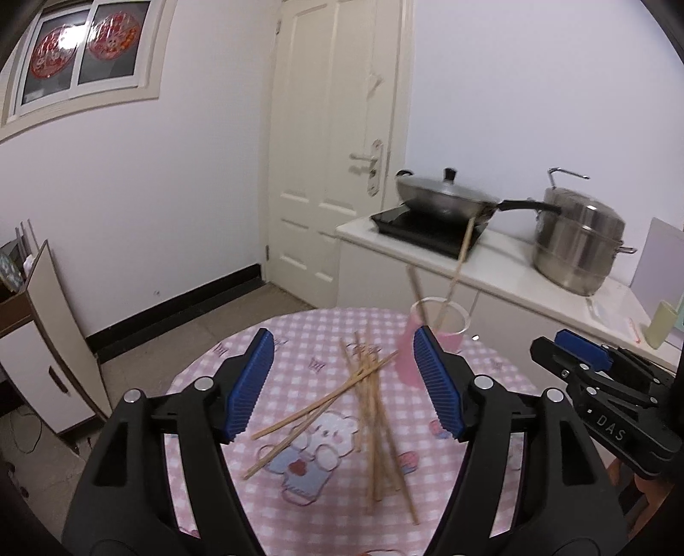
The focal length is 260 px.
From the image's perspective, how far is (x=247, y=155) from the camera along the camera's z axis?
4.906 feet

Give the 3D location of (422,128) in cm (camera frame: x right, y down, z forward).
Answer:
(31.5, -54.0, 92.7)

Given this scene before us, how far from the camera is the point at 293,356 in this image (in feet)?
1.25

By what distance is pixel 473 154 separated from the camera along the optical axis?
33.15 inches

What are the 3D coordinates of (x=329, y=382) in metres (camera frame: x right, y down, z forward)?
(-0.020, 0.164, 0.341)

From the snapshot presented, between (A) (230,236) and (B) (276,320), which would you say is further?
(A) (230,236)

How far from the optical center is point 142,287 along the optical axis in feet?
3.93

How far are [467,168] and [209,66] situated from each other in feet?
4.74

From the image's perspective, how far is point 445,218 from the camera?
2.129ft

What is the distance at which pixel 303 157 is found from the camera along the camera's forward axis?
134.5 cm

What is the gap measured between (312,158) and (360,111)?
0.38 metres

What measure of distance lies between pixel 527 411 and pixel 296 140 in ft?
4.93

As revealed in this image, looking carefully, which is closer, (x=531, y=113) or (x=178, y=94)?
(x=531, y=113)

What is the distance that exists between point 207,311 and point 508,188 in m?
1.71

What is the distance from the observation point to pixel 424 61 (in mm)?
802

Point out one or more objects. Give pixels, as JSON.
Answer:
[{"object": "low cabinet", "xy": [46, 342]}]

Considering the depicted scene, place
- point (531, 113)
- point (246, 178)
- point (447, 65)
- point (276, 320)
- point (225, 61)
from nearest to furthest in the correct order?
point (276, 320)
point (531, 113)
point (447, 65)
point (225, 61)
point (246, 178)

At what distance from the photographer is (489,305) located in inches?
20.11
